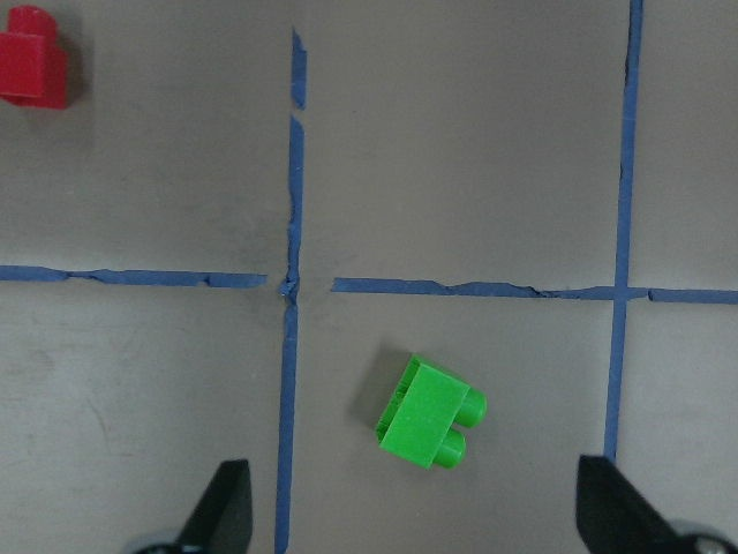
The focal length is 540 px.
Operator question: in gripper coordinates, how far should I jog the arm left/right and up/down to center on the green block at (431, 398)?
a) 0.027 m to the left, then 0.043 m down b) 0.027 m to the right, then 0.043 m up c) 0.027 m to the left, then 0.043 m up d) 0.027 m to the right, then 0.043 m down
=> d
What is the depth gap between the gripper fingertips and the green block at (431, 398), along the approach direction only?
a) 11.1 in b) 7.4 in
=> b
